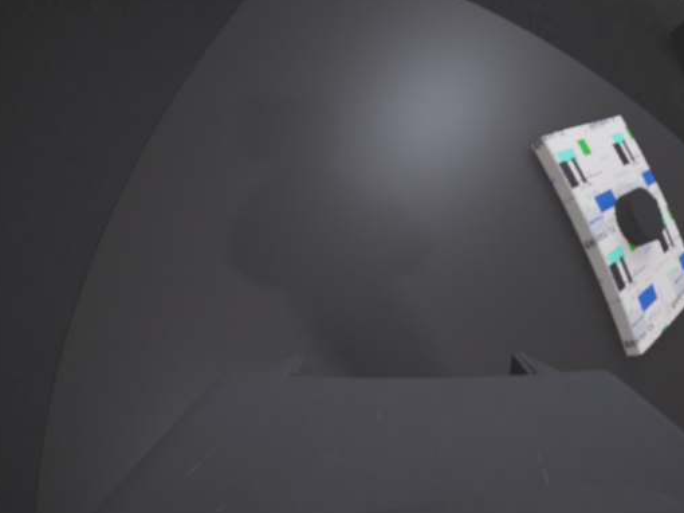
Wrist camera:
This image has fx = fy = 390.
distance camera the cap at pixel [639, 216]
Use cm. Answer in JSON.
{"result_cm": 28.6}

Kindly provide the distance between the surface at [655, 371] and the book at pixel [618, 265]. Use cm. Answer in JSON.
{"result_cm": 13.0}

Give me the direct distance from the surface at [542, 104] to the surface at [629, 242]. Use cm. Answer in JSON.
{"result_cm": 16.9}

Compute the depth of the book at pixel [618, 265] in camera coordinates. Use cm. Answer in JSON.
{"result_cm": 29.6}

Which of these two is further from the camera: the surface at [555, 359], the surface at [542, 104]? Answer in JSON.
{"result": "surface at [542, 104]"}

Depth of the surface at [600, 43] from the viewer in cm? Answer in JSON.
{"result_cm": 141.6}

